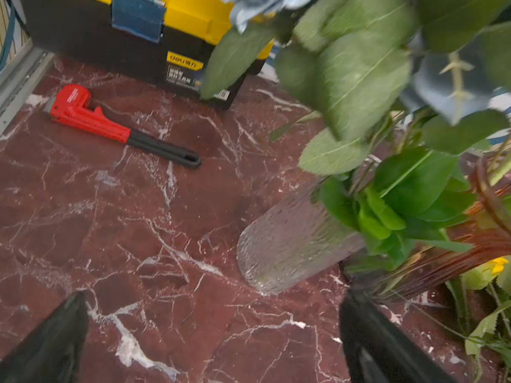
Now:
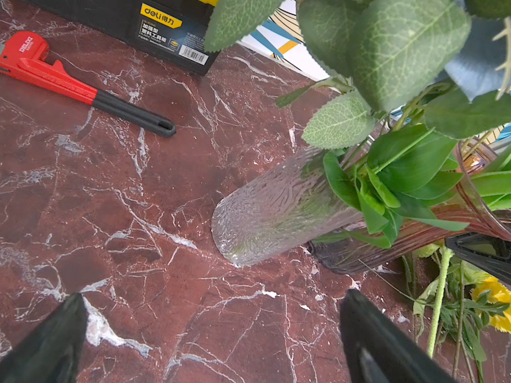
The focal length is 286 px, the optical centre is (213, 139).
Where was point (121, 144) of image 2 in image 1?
[151, 177]
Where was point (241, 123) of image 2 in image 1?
[265, 152]
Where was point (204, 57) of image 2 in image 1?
[226, 93]
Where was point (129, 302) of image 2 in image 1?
[158, 325]
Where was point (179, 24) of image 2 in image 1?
[201, 66]
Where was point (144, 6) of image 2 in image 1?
[170, 53]
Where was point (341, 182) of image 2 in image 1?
[341, 205]
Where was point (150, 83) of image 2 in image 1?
[177, 120]
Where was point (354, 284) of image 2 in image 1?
[394, 317]
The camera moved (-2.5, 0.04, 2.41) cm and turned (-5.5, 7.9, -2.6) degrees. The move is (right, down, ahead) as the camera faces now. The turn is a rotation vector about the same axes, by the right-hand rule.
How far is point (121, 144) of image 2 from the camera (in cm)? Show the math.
Match in image 1: (151, 177)
Lens distortion: small
Corrected for the turn = (151, 177) rotated by (5.5, -7.9, 2.6) degrees = (108, 146)
Parallax in x = 108 − 121 = -13 px
Pixels from centre = 108 − 213 = -105 px
Depth = (focal length × move right − pixels from centre × move ahead) ÷ parallax = (286 × (-2.5) − (-105) × 2.41) ÷ (-13) = (-715 − (-253.05)) ÷ (-13) = -461.95 ÷ (-13) = 35.5 cm
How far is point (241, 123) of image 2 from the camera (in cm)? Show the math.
Match in image 1: (265, 152)
Lens distortion: small
Corrected for the turn = (265, 152) rotated by (5.5, -7.9, 2.6) degrees = (225, 126)
Parallax in x = 225 − 241 = -16 px
Pixels from centre = 225 − 213 = 12 px
Depth = (focal length × move right − pixels from centre × move ahead) ÷ parallax = (286 × (-2.5) − 12 × 2.41) ÷ (-16) = (-715 − 28.92) ÷ (-16) = -743.92 ÷ (-16) = 46.5 cm
